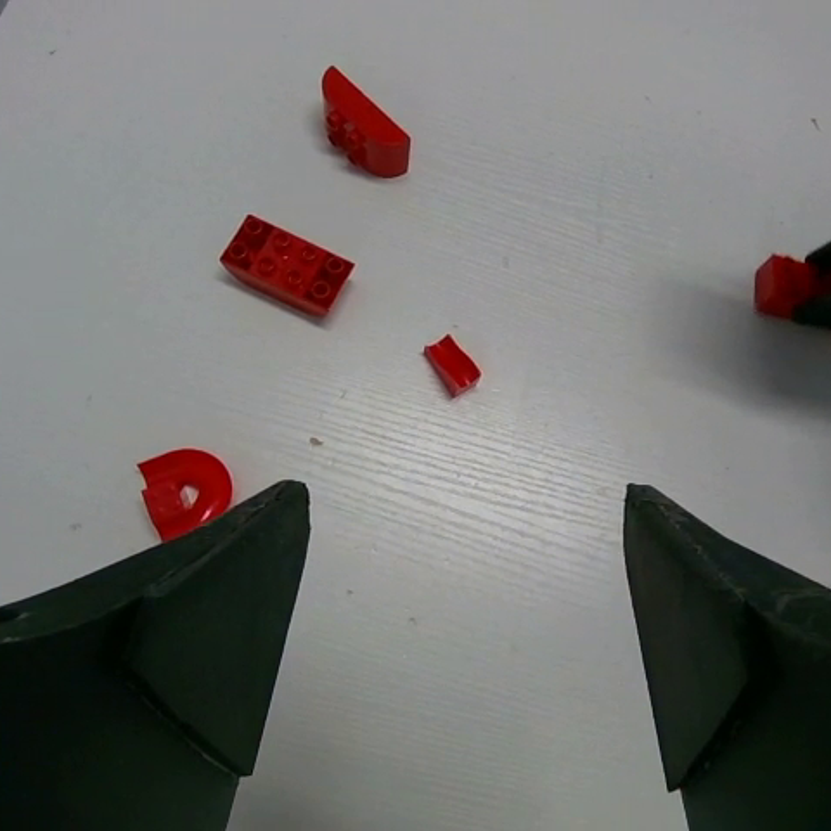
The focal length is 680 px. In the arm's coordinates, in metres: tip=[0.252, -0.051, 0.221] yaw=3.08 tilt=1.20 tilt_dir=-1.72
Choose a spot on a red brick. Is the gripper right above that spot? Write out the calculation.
Red brick: at (286, 265)
Going straight down, the gripper lands at: (388, 577)
Error right in the image ≈ -0.063 m
Error up in the image ≈ 0.157 m
Image right, in the arm's axes = (cos(yaw), sin(yaw)) = (cos(3.08), sin(3.08)) = (-0.998, 0.062)
Image up, in the arm's axes = (-sin(yaw), cos(yaw)) = (-0.062, -0.998)
Move = error right * image right + error up * image up = -0.063 * (-0.998, 0.062) + 0.157 * (-0.062, -0.998) = (0.053, -0.161) m
Goal = tip + move = (0.252, -0.051) + (0.053, -0.161) = (0.305, -0.212) m
Length of the move = sqrt(0.053^2 + (-0.161)^2) = 0.169 m
Lined up (within 0.02 m)? 0.169 >= 0.02, so no
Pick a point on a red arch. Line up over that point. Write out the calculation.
Red arch: at (184, 490)
Going straight down, the gripper lands at: (388, 577)
Error right in the image ≈ -0.102 m
Error up in the image ≈ 0.039 m
Image right, in the arm's axes = (cos(yaw), sin(yaw)) = (cos(3.08), sin(3.08)) = (-0.998, 0.062)
Image up, in the arm's axes = (-sin(yaw), cos(yaw)) = (-0.062, -0.998)
Move = error right * image right + error up * image up = -0.102 * (-0.998, 0.062) + 0.039 * (-0.062, -0.998) = (0.099, -0.045) m
Goal = tip + move = (0.252, -0.051) + (0.099, -0.045) = (0.351, -0.096) m
Length of the move = sqrt(0.099^2 + (-0.045)^2) = 0.109 m
Lined up before the move (within 0.02 m)? 0.109 >= 0.02, so no
